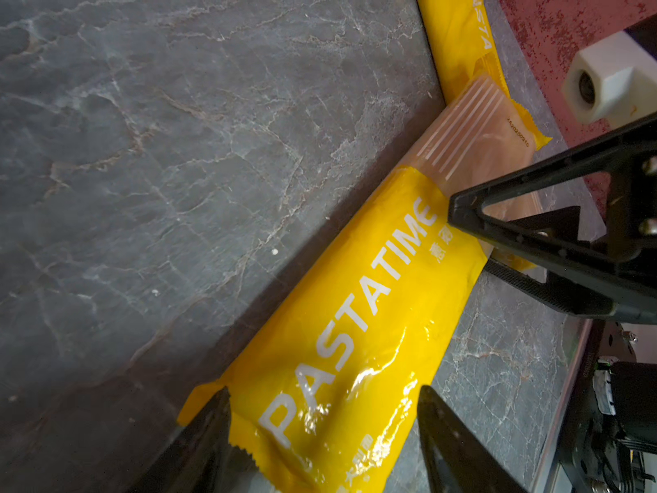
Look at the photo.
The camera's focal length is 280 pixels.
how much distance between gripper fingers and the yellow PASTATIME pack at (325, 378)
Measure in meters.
Looks like 0.016 meters.
